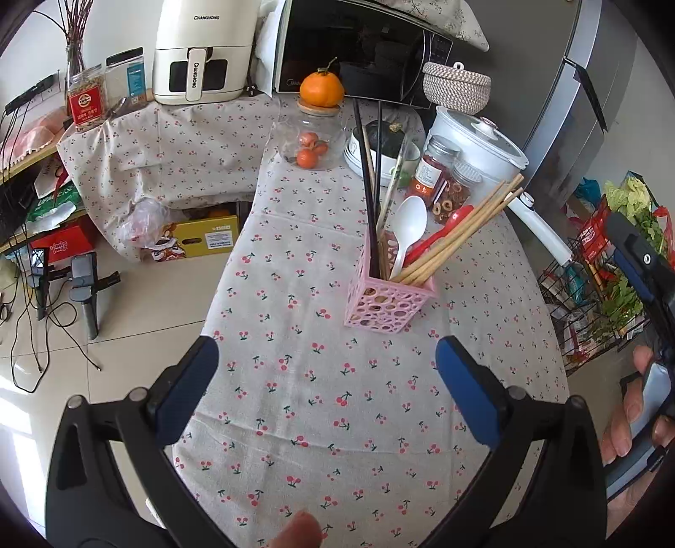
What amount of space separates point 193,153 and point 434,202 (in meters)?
0.53

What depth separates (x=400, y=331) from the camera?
1.016 feet

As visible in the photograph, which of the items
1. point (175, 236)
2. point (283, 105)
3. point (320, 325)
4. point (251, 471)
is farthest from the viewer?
point (175, 236)

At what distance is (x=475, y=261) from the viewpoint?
42.1 centimetres

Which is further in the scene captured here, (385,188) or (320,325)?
(385,188)

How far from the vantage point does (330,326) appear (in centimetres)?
29.9

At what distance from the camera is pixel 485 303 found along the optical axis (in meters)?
0.36

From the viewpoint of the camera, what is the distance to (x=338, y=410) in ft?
0.78

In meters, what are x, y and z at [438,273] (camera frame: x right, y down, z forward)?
(0.178, 0.013, 0.386)

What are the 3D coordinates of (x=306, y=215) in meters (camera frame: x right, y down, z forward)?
(-0.031, -0.078, 0.403)

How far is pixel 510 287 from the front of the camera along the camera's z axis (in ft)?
1.31

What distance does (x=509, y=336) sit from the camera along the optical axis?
1.084ft

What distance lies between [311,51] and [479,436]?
1.992 feet

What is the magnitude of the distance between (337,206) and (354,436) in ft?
1.13

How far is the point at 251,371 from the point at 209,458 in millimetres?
106

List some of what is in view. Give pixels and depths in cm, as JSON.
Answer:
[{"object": "cherry-print tablecloth", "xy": [321, 380], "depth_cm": 25.6}, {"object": "white spoon", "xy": [411, 224], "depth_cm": 25.8}, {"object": "pink perforated holder", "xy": [388, 304], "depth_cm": 25.6}, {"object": "floor", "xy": [127, 321], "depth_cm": 51.5}, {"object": "red spoon", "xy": [447, 228], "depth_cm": 25.8}]

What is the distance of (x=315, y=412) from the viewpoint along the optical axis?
0.759 feet

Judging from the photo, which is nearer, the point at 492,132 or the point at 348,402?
the point at 348,402
